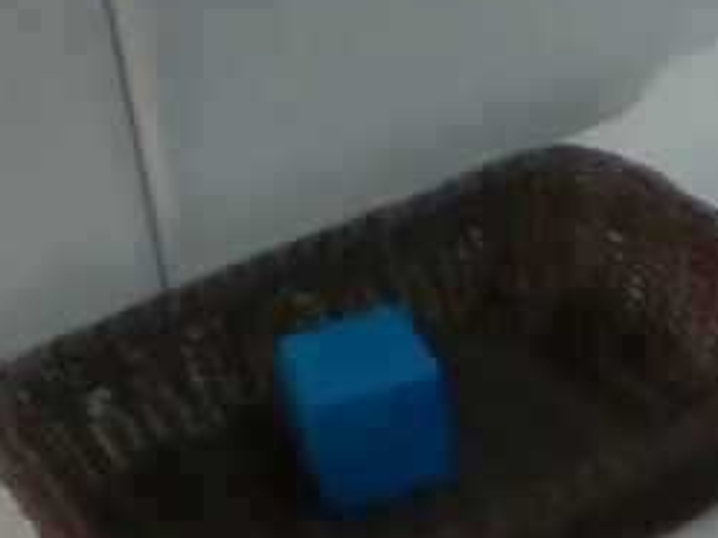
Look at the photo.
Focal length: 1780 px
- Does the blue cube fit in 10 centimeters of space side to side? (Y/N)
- Y
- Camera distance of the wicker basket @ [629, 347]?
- 72 centimeters.
